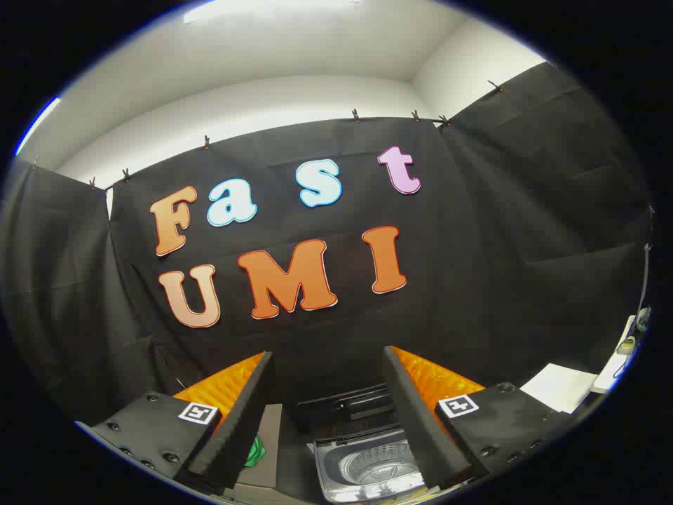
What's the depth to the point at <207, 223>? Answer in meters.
Approx. 0.913 meters
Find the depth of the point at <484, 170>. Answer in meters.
Approx. 0.964 meters
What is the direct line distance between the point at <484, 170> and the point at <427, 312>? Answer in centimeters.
Approx. 90.1 centimeters
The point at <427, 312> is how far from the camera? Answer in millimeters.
Approx. 970 millimeters
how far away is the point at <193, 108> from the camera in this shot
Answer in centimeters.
Approx. 104.2 centimeters
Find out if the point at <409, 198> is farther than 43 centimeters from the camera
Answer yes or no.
Yes
